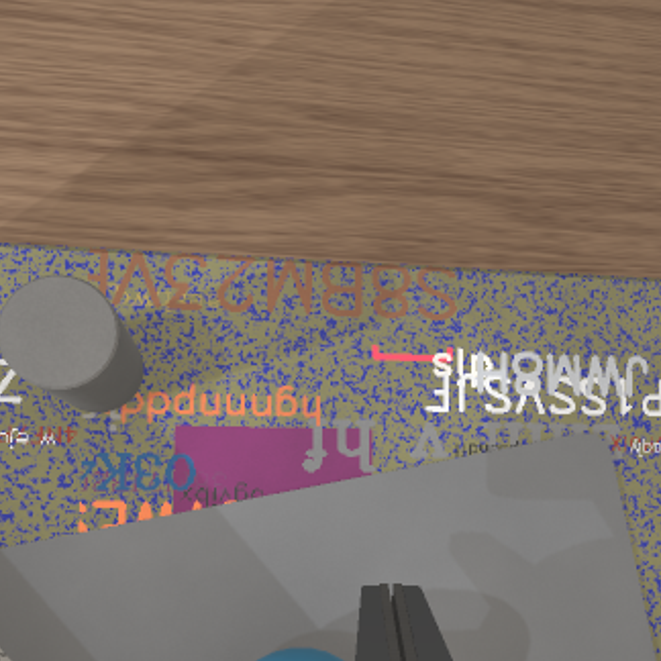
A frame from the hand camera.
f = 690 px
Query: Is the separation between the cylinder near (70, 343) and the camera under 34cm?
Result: yes
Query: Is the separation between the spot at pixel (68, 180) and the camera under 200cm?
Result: yes
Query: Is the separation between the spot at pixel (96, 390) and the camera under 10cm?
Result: no
